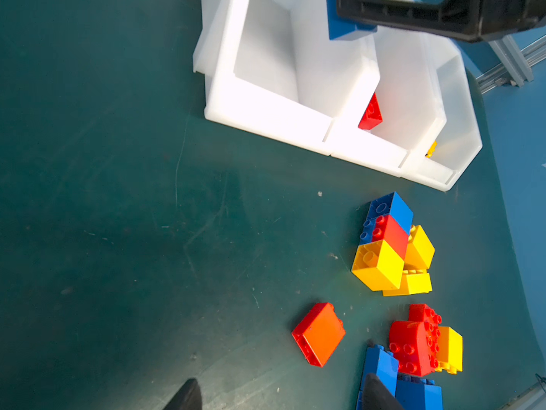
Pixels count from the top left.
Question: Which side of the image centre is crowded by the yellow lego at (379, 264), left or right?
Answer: right

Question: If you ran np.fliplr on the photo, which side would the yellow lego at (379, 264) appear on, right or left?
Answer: left

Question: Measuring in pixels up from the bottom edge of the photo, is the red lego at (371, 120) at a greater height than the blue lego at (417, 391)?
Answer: yes

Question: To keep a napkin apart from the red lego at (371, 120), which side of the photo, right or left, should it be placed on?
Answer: left

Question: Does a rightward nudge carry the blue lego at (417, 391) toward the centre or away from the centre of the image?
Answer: away from the centre

